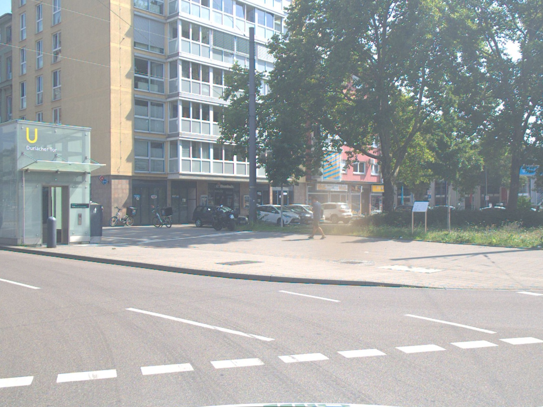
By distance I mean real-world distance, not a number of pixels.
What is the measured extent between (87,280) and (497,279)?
8426 mm

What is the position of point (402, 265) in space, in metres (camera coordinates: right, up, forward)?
(3.32, -1.50, 13.86)

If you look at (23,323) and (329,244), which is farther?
(329,244)

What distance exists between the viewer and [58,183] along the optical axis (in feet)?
66.8

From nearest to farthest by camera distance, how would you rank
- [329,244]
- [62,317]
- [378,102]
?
[62,317] < [329,244] < [378,102]

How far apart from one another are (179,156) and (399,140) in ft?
53.1

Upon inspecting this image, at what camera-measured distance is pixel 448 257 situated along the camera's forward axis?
15368 mm

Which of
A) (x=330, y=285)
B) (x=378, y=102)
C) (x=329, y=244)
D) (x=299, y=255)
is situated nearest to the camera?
(x=330, y=285)

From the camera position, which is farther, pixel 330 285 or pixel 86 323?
pixel 330 285

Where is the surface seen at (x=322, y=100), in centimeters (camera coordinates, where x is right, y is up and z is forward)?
(343, 653, 3653)

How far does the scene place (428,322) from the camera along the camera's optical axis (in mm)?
7066

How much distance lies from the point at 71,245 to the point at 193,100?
884 inches

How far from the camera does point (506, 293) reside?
967 cm

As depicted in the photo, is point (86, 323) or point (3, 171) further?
point (3, 171)

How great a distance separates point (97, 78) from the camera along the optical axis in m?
37.4

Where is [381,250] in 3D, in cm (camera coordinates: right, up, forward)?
(349, -141, 1725)

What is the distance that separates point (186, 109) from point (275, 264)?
1097 inches

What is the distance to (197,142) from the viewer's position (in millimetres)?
40487

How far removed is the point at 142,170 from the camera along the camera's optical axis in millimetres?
38186

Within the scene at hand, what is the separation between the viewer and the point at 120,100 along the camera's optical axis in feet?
121

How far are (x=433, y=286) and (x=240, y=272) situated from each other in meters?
4.06

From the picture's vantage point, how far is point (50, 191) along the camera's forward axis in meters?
20.6

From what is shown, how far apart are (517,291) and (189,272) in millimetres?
6782
